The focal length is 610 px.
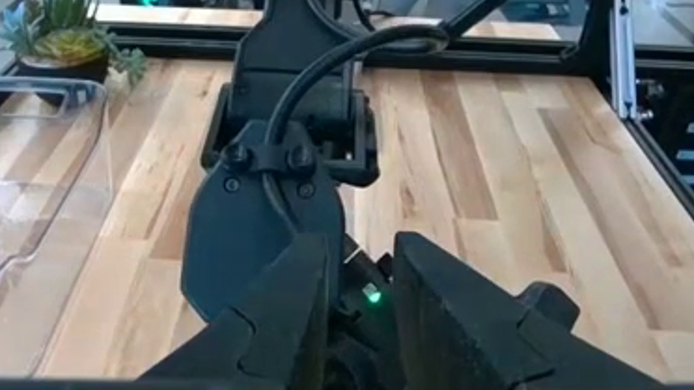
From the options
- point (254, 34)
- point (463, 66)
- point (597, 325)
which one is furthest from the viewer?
point (463, 66)

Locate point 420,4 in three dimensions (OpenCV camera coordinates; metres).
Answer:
(0.281, -0.737, 2.317)

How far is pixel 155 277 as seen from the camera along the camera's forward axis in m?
0.481

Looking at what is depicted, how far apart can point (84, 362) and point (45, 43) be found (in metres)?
0.391

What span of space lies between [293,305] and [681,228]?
1.922 feet

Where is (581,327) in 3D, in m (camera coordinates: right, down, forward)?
(0.174, 0.098, 0.469)

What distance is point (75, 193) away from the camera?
1.818ft

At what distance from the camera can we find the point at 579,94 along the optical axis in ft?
2.543

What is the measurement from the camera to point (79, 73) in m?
0.650

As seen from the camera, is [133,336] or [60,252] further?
[60,252]

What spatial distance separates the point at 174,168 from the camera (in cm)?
59.9

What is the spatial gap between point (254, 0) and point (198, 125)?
2.032 meters

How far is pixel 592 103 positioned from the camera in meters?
0.758

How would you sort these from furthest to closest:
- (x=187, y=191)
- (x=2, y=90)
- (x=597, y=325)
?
(x=2, y=90)
(x=187, y=191)
(x=597, y=325)

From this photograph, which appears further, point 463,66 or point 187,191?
point 463,66

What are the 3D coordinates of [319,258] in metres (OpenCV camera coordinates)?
(-0.004, 0.010, 0.093)

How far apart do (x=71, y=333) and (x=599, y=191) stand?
0.492m

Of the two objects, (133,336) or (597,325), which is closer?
(133,336)

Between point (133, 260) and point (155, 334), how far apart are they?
84mm

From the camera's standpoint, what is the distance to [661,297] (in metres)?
0.500

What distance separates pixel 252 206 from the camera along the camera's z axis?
0.715 ft

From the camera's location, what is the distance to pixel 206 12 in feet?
3.018

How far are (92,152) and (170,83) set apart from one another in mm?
170
